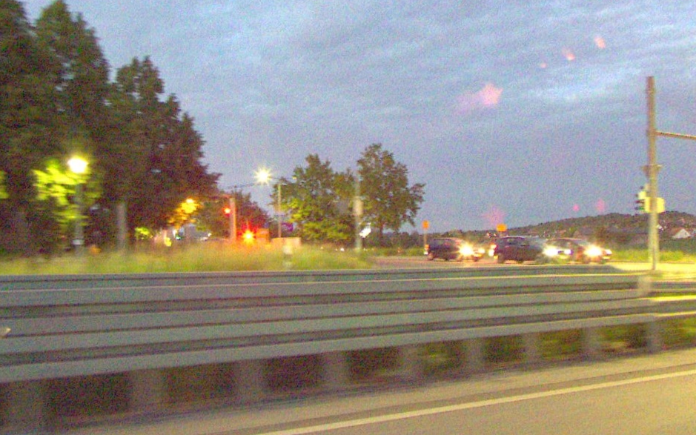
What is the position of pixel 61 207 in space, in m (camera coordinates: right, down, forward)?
(-11.28, -0.40, 27.55)

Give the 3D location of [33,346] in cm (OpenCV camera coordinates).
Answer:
(-223, 88, 493)

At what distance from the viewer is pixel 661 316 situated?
34.0 ft

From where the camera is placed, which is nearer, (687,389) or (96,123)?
(687,389)

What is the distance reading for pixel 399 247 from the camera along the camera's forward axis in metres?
64.5

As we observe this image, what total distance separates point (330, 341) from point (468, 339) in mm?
1895

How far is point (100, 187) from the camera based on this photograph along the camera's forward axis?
95.4ft

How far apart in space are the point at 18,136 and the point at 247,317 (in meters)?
23.7

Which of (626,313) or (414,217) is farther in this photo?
(414,217)

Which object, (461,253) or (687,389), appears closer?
(687,389)

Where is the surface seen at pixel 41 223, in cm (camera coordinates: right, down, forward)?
(-1204, 21, 2746)

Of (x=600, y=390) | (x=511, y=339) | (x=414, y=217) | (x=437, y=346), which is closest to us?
(x=600, y=390)

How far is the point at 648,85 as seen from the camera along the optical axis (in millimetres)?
33399

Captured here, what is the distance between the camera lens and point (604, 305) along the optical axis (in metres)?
9.52

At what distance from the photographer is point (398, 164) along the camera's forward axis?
79502 millimetres

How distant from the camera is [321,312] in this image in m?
6.63

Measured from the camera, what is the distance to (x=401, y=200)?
7630 centimetres

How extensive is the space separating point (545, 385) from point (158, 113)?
4218 cm

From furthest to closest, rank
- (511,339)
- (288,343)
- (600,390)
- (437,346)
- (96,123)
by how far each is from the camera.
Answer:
(96,123) > (511,339) > (437,346) > (600,390) > (288,343)

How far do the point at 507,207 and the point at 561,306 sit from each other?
2381 inches

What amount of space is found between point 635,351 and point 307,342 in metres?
5.83

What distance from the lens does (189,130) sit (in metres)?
46.5

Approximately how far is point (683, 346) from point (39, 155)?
2257 cm
